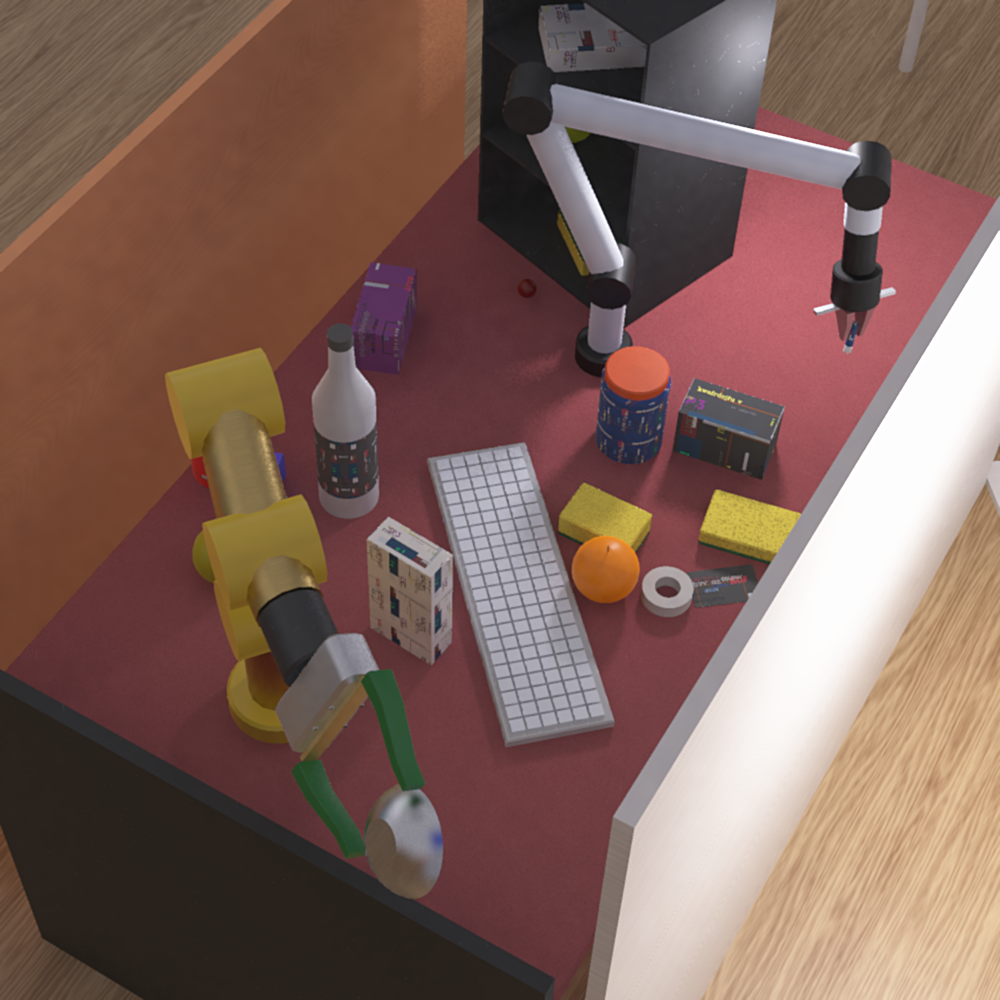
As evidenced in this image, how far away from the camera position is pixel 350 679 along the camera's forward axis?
1751 mm

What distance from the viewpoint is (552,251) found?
8.873ft

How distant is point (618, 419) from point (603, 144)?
0.434 m

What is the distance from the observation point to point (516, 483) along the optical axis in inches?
95.71

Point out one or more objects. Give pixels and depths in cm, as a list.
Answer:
- bowl (404, 842): 169.7 cm
- card (723, 585): 235.7 cm

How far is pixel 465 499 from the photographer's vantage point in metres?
2.409

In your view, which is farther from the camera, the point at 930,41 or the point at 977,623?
the point at 930,41

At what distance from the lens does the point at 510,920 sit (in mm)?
2072

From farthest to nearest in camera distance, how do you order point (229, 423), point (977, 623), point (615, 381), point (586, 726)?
point (977, 623)
point (615, 381)
point (586, 726)
point (229, 423)

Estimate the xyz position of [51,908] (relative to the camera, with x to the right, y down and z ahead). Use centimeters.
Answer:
(-60.5, 55.1, 256.9)

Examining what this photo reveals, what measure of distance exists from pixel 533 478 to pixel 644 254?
348 millimetres

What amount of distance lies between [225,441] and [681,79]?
794 millimetres

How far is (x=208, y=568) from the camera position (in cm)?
229.1

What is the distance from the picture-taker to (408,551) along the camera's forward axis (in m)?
2.154

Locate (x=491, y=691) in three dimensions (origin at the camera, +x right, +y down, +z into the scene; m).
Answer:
(-0.010, 0.225, 2.242)

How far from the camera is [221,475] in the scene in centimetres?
189.7

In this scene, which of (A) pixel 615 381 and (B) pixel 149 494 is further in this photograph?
(B) pixel 149 494

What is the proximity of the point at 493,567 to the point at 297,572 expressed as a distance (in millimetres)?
533
